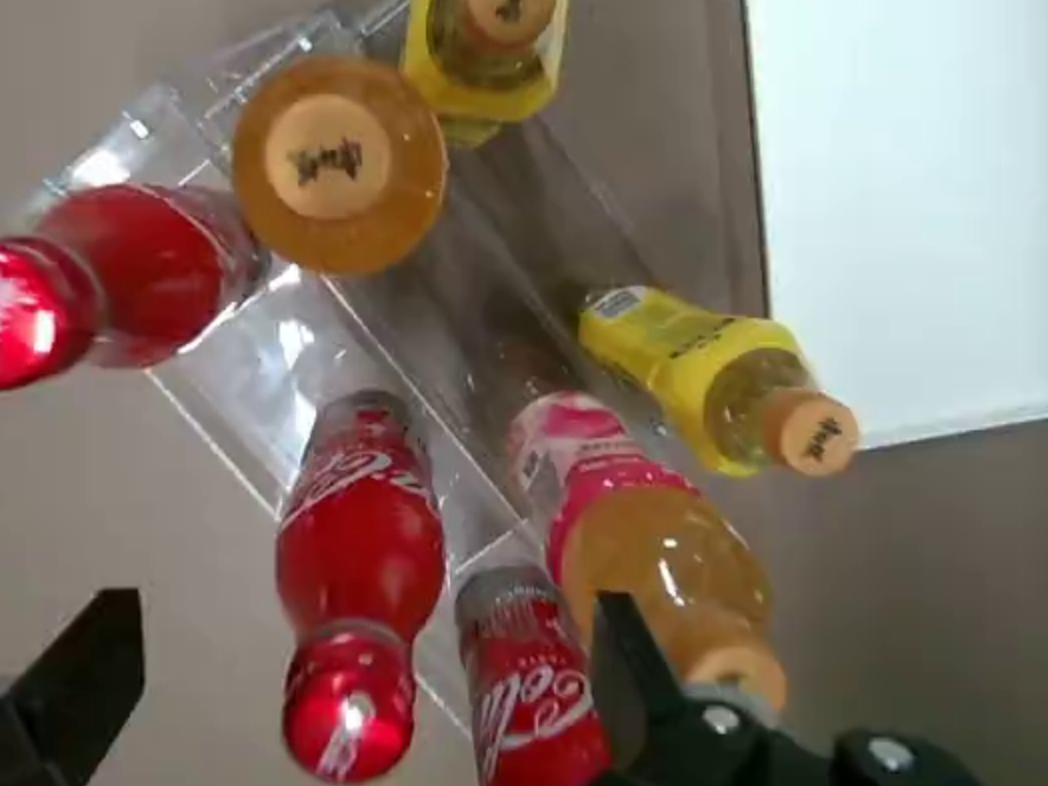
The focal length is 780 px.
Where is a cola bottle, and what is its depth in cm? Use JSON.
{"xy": [359, 541], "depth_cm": 20.8}
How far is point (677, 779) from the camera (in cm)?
8.4
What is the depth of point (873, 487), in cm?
51.5
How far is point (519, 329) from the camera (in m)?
0.483
